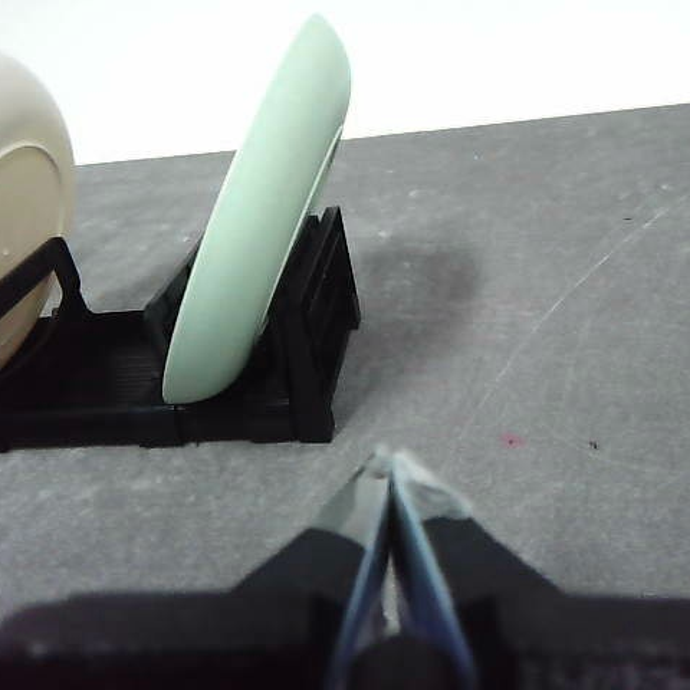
Prompt: Tell me how long the plate at (281,166) is, end to end.
Response: 17.1 centimetres

Prompt: Tell me the distance from the viewpoint to the plate at (281,166).
Response: 24.1 centimetres

